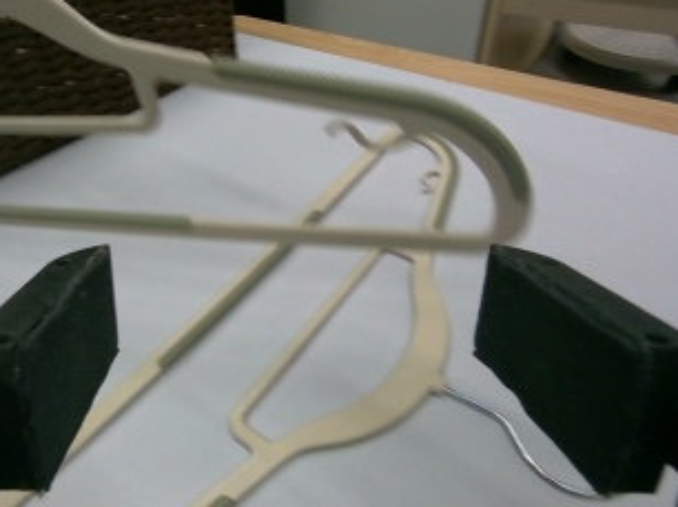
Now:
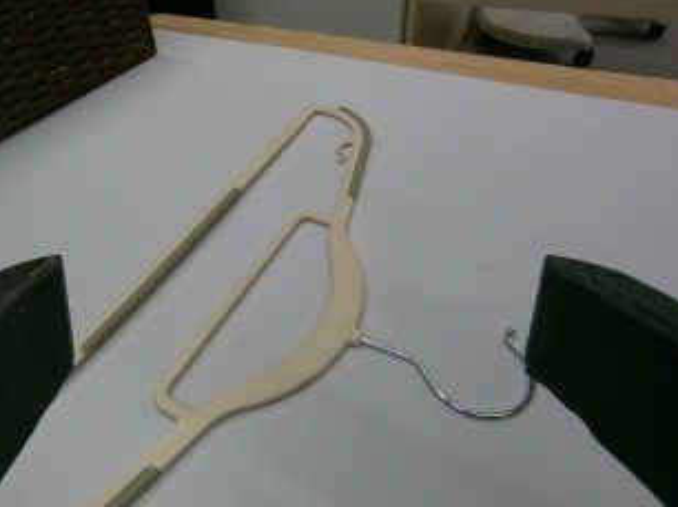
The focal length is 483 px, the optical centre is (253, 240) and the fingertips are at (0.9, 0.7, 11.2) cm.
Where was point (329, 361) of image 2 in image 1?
[410, 408]
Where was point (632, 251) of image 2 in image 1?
out of view
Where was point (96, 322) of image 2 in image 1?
[173, 336]
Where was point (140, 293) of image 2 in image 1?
[217, 311]
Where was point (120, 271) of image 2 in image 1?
[196, 285]
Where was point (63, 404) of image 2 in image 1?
[139, 416]
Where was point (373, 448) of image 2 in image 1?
out of view
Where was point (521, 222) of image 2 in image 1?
[620, 274]
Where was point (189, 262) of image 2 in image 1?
[266, 284]
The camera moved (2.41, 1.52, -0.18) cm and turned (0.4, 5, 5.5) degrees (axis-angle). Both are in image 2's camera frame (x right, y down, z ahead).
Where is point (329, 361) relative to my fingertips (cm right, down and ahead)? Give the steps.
In image 1: (410, 408)
Lens distortion: small
With the camera's turn undone = (410, 408) rotated by (-0.4, -5, -5.5) degrees = (380, 394)
Shift in x = 380 - 329 = 51 px
Pixels from centre = 380 - 253 = 127 px
Depth = (focal length * move right - pixels from centre * move ahead) / shift = (483 * 2.41 - 127 * (-0.18)) / 51 = (1164.03 - (-22.86)) / 51 = 1186.89 / 51 = 23.3 cm
Right of the camera = (x - centre x) * depth / focal length = (329 - 253) * 23.3 / 483 = 3.7 cm
Down from the camera = (y - centre y) * depth / focal length = (361 - 240) * 23.3 / 483 = 5.8 cm
From the fingertips = (right, down, depth) - fingertips = (3.7, 5.8, 23.3) - (0.9, 0.7, 11.2) = (2.8, 5.1, 12.1) cm
Is that point where the fingertips would close? no
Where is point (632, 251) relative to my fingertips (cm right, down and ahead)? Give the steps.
In image 1: out of view, so can't triangulate
Depth ~ 25.5 cm
Right of the camera ~ 20.2 cm
Down from the camera ~ 0.6 cm
From the fingertips = (right, down, depth) - fingertips = (20.2, 0.6, 25.5) - (0.9, 0.7, 11.2) = (19.3, -0.1, 14.3) cm
Is that point where the fingertips would close? no
